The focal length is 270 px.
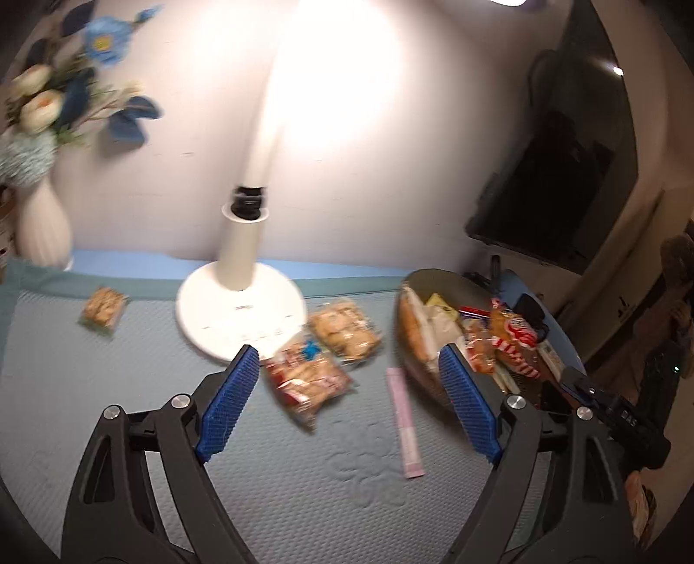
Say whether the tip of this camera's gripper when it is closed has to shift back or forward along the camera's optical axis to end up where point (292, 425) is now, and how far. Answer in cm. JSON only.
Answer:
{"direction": "forward", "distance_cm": 9.1}

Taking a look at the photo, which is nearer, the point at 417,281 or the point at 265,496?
the point at 265,496

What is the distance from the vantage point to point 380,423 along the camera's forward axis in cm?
25.5

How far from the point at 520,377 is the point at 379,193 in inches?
13.67

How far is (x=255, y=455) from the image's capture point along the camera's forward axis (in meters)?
0.186

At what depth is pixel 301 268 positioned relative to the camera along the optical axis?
40.2 centimetres

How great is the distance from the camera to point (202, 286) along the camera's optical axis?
0.919ft

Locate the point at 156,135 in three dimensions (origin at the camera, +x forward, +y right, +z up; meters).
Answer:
(0.224, -0.226, 0.171)

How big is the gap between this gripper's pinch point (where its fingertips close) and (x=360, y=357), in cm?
16.9

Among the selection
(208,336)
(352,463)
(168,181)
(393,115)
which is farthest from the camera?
(393,115)

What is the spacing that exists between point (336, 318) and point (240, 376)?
0.211 metres

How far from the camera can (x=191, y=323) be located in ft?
0.790

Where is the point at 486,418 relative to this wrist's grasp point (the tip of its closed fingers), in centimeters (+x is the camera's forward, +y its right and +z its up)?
(-6.5, 4.3, -0.8)

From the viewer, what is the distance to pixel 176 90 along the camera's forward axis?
19.9cm

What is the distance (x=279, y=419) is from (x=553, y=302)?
1623mm

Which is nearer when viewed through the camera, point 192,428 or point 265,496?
point 192,428

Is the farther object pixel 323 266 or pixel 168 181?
pixel 323 266

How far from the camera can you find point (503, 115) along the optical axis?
35.3 cm

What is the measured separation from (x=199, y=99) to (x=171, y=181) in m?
0.110

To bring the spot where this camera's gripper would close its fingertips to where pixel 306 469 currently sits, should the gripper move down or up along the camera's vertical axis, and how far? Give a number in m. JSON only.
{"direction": "down", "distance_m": 0.136}

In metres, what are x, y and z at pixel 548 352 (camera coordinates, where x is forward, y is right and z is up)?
(0.428, 0.424, -0.156)

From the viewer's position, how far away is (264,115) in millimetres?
195

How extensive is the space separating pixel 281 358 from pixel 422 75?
15.40 inches

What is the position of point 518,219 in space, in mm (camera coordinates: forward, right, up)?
(383, 295, 101)

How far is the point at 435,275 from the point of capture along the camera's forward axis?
1.284 feet

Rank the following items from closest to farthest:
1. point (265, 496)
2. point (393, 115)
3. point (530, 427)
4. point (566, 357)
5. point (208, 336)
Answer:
point (530, 427) < point (265, 496) < point (208, 336) < point (393, 115) < point (566, 357)

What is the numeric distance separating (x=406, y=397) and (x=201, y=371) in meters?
0.230
